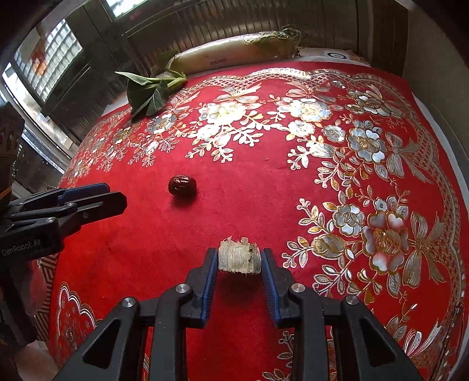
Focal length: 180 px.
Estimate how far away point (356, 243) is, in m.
0.114
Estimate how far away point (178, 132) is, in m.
0.226
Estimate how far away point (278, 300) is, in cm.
7.2
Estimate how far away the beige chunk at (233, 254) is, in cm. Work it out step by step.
Real size ≈ 2.7 cm
Endpoints: (218, 254), (260, 256)
Size in the image = sqrt((260 - 218)^2 + (256 - 254)^2) = 42 px
Distance from the camera = focal length * real size / size in the image = 180 * 2.7 / 42 = 11.6 cm
